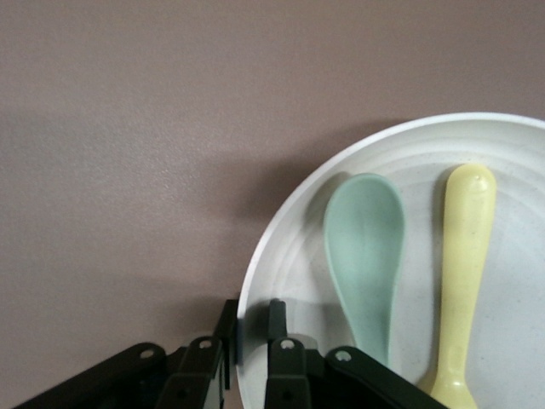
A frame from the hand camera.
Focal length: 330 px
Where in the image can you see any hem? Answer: This photo doesn't show any hem.
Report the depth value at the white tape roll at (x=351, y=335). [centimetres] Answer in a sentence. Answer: No white tape roll in view, so I can't say.
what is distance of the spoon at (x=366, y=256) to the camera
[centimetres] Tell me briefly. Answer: Roughly 14.6 centimeters from the viewpoint.
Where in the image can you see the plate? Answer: (x=289, y=256)
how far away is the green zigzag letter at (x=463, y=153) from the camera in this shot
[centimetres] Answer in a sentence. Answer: This photo doesn't show any green zigzag letter.
